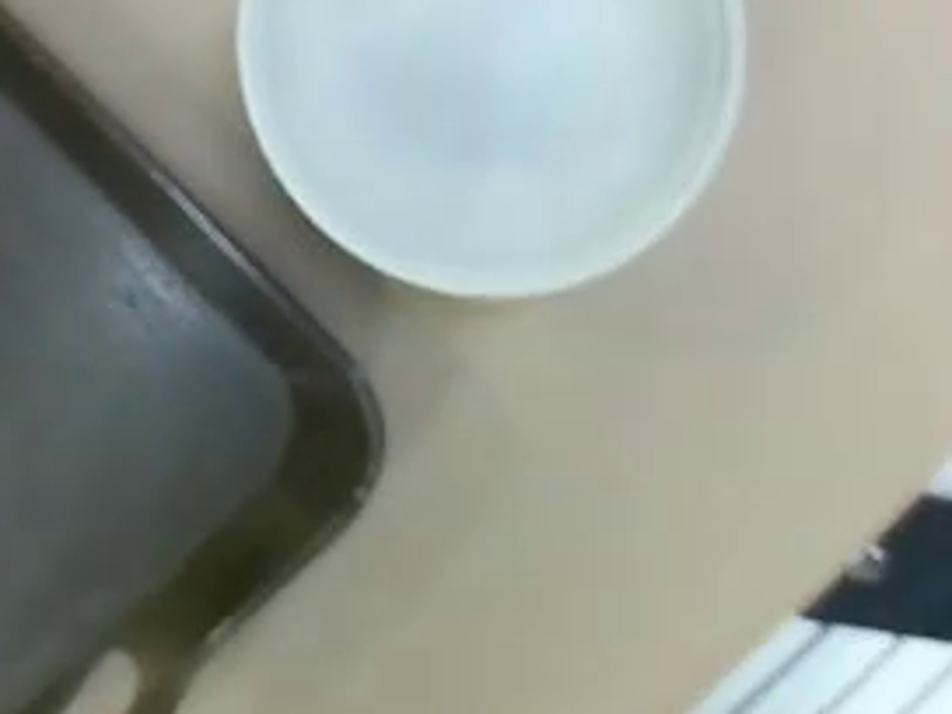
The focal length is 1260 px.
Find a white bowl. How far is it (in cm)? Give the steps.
Pixel: (495, 19)
Edges: (239, 43), (743, 43)
Size in pixels = 743 - 239 = 504 px
Real size ≈ 12.0 cm
Distance = focal length · real size / size in pixels = 1260 · 12.0 / 504 = 30.0 cm
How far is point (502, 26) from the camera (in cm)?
30.7
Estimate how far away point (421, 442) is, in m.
0.34
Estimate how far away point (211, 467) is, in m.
0.33
